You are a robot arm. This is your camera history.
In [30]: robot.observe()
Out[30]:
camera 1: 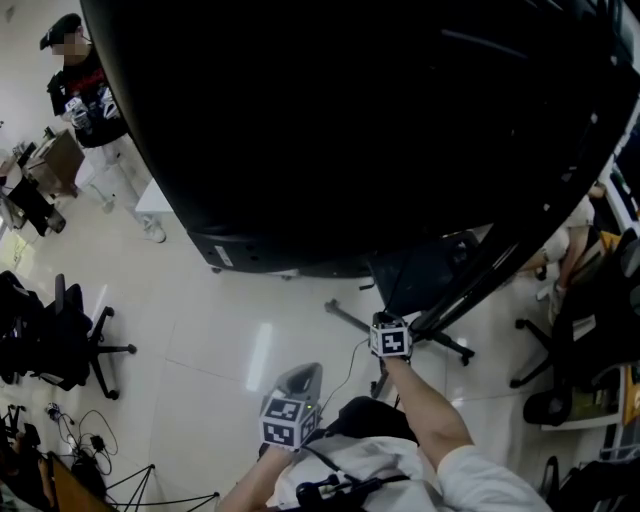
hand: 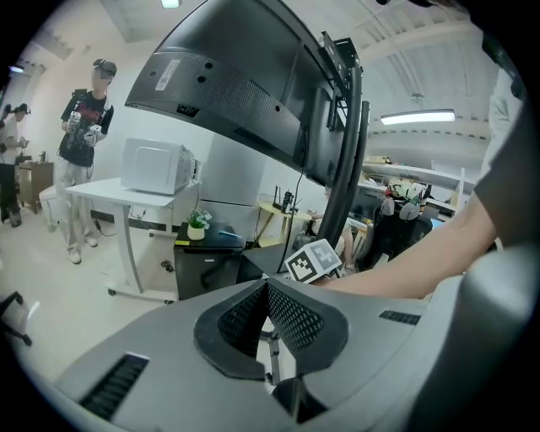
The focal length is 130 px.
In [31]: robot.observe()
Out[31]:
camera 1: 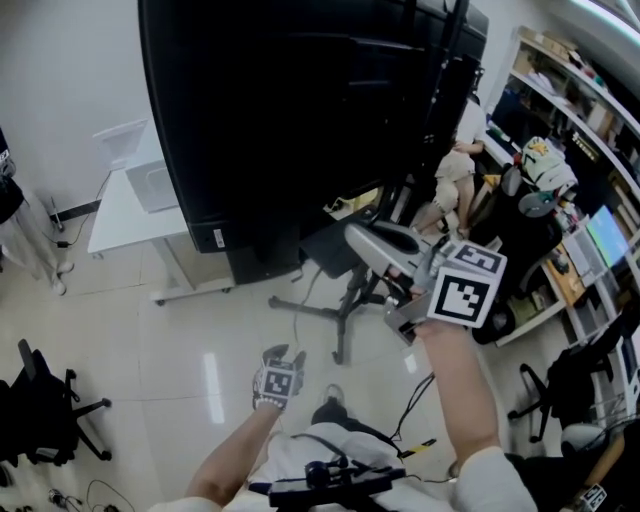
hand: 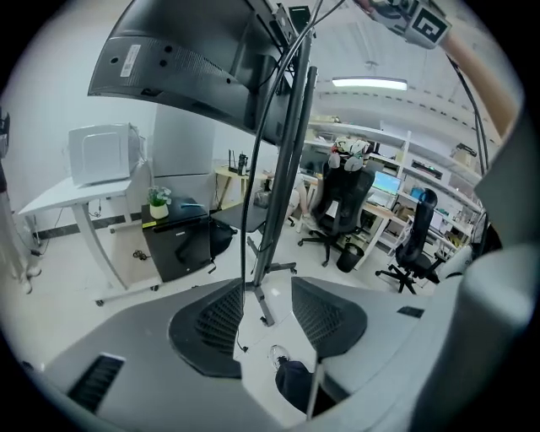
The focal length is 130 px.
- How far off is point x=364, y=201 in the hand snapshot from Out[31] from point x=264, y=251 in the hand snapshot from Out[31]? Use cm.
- That's roughly 104.0 cm.
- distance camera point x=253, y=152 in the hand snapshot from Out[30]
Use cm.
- Approximately 105.6 cm.
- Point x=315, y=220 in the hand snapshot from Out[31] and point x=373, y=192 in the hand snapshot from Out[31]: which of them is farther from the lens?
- It would be point x=315, y=220 in the hand snapshot from Out[31].
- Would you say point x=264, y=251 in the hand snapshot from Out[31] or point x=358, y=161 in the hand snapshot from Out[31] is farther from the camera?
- The more distant is point x=358, y=161 in the hand snapshot from Out[31].
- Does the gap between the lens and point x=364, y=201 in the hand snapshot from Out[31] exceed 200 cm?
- no
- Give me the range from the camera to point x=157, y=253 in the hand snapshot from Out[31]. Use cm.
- The depth is 62.9 cm.
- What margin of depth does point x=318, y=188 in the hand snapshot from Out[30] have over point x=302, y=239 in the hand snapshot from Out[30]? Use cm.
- 124.2 cm more distance.
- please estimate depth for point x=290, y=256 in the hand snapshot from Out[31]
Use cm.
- About 136.0 cm.
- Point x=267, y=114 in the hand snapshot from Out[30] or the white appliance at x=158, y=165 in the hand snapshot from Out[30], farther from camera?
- The farther one is the white appliance at x=158, y=165 in the hand snapshot from Out[30].
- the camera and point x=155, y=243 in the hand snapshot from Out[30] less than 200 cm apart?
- yes
